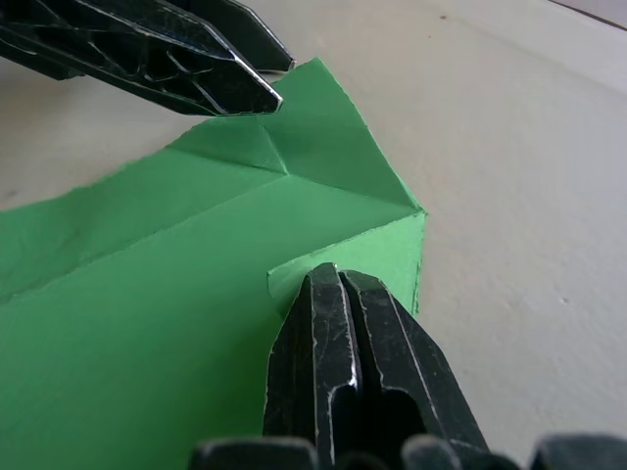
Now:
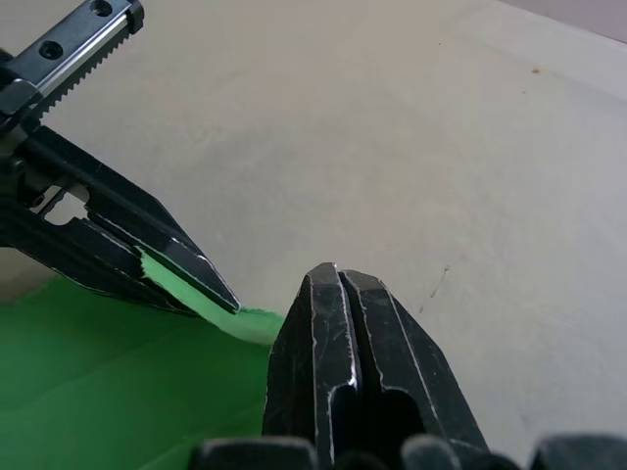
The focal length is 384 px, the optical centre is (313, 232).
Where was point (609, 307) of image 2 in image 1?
[490, 224]
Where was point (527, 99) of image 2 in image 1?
[439, 41]
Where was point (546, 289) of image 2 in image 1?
[435, 209]
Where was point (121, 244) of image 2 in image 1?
moved
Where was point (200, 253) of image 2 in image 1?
moved
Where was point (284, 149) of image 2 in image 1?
hidden
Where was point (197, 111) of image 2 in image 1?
hidden
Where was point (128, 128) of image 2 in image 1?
hidden
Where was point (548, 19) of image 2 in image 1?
out of view
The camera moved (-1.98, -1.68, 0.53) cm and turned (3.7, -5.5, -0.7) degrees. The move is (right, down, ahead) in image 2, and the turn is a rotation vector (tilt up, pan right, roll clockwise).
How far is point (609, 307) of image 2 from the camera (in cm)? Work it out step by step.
Same point in image 1: (490, 224)
Lens distortion: too large to triangulate
Depth by eye ≈ 11.5 cm
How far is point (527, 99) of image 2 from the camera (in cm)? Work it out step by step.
Same point in image 1: (439, 41)
Lens distortion: small
Without the rotation = (439, 41) rotated by (-3.7, 5.5, 0.7) degrees = (479, 66)
Shift in x = 479 − 527 = -48 px
Pixels from centre = 479 − 313 = 166 px
Depth = (focal length × move right − pixels from centre × move ahead) ÷ shift = (384 × (-1.98) − 166 × 0.53) ÷ (-48) = (-760.32 − 87.98) ÷ (-48) = -848.3 ÷ (-48) = 17.7 cm
